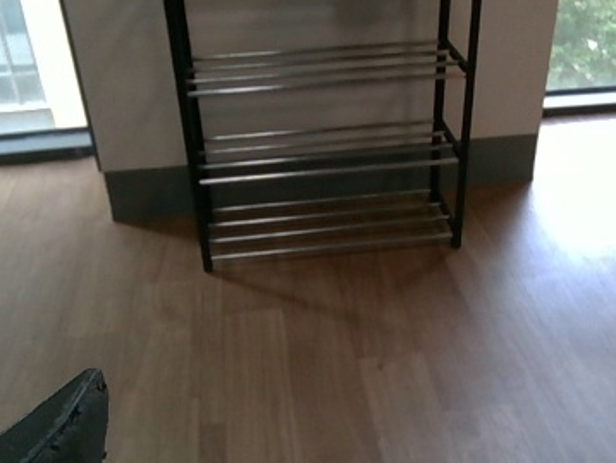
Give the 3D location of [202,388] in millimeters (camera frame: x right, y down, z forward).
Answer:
(-130, 193, 849)

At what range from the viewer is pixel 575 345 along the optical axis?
2.898ft

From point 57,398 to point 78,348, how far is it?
893 millimetres

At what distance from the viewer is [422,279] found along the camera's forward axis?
102.3 centimetres

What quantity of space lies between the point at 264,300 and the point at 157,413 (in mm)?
243

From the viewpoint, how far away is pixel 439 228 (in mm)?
1153

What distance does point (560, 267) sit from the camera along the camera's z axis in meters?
1.037

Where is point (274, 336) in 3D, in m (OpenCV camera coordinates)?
(-0.045, 0.141, 0.923)

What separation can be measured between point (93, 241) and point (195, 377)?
0.395 meters

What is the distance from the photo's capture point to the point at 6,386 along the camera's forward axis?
87.6 cm

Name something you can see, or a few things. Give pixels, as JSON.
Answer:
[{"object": "black metal-framed shoe rack", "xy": [320, 111]}]

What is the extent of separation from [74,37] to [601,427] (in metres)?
0.930

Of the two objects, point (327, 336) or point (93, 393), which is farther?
point (327, 336)

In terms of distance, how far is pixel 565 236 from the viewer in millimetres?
1115

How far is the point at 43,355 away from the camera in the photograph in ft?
3.029

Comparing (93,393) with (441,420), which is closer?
(93,393)

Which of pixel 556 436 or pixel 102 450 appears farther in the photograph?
pixel 556 436

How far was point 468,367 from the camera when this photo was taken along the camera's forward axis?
85.6cm
